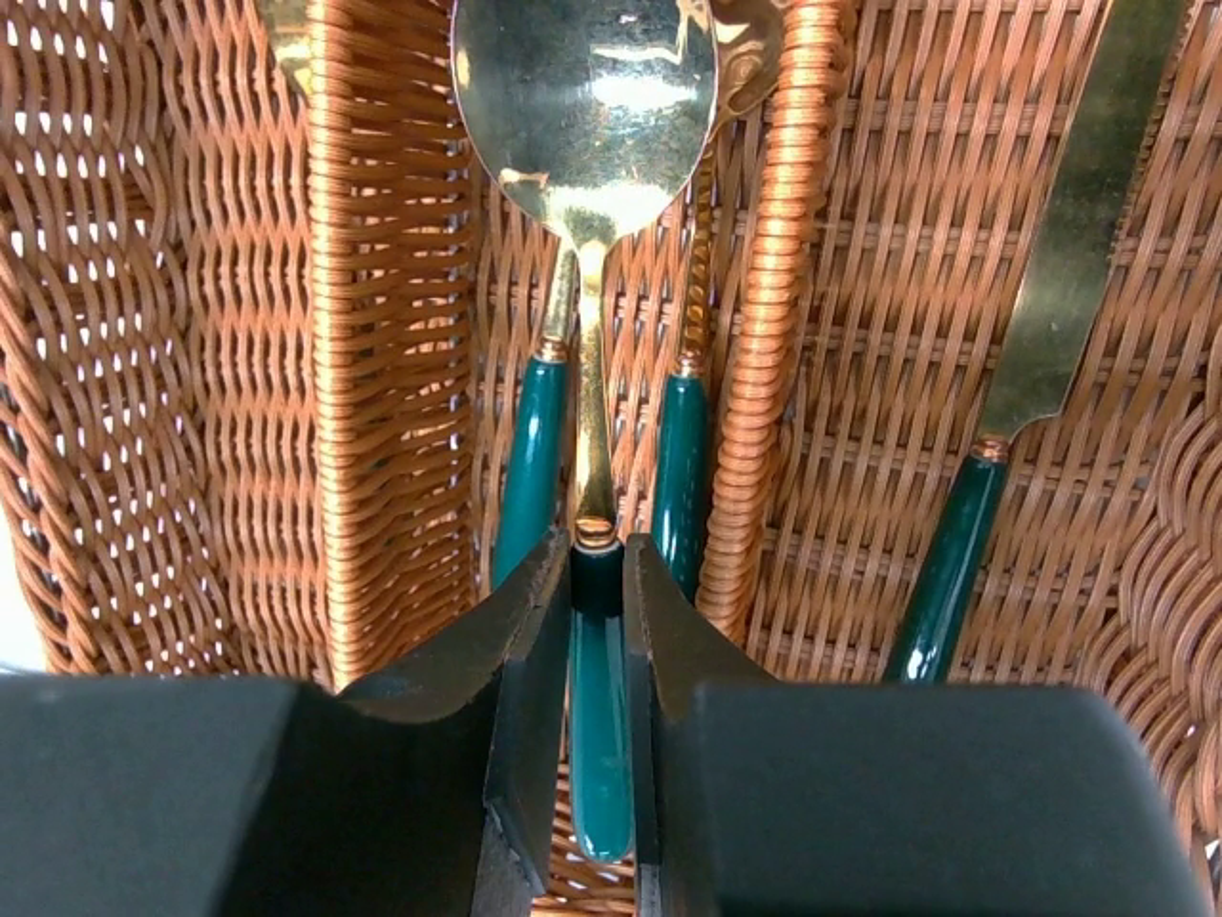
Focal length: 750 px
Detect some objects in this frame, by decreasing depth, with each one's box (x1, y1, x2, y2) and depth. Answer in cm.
1. wicker basket: [0, 0, 1222, 883], 22.3 cm
2. gold knife: [884, 0, 1184, 682], 15.5 cm

